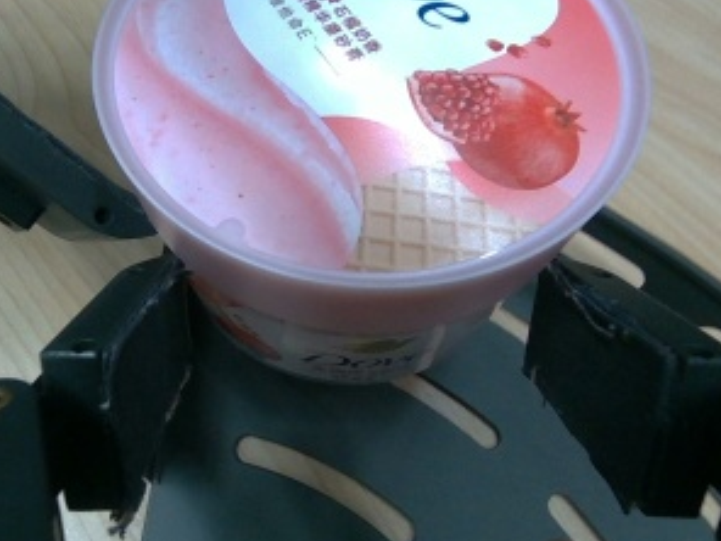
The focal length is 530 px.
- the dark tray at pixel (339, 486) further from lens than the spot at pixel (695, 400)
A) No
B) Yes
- B
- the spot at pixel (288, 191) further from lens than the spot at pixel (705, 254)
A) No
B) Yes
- A
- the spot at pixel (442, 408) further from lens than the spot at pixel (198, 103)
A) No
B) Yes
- B
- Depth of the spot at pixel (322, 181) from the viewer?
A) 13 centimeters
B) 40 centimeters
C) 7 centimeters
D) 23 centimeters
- C
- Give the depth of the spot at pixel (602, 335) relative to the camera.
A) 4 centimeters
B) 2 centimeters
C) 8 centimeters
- C
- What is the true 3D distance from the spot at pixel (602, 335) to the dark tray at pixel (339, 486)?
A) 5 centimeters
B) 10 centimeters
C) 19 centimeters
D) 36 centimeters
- B
